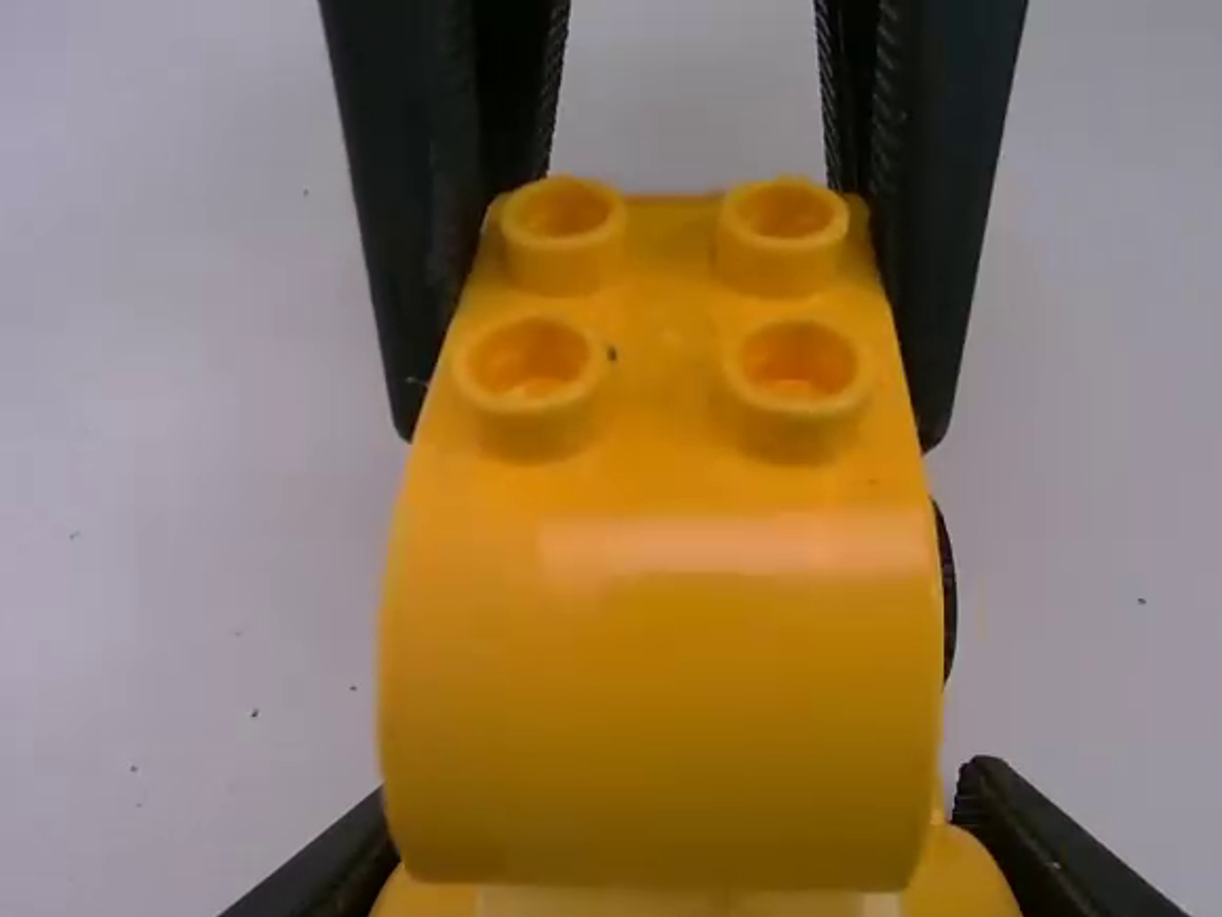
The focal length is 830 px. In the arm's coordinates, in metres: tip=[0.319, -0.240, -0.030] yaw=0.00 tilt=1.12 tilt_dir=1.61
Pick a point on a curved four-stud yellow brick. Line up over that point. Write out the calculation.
Curved four-stud yellow brick: pixel (664, 673)
Spot straight below the gripper: (696, 812)
Error right in the image ≈ 0.003 m
Error up in the image ≈ -0.010 m (as if seen from straight overhead; perspective puts the point's pixel above the landing spot)
Image right, in the arm's axes = (cos(yaw), sin(yaw)) = (cos(0.00), sin(0.00)) = (1.000, 0.000)
Image up, in the arm's axes = (-sin(yaw), cos(yaw)) = (0.000, 1.000)
Move = error right · image right + error up · image up = 0.003 · (1.000, 0.000) + (-0.010) · (0.000, 1.000) = (0.003, -0.010) m
New position = tip + move = (0.319, -0.240) + (0.003, -0.010) = (0.322, -0.250) m
Distance to move = √(0.003² + (-0.010)²) = 0.010 m
Lined up already (within 0.02 m)? 0.010 < 0.02, so yes
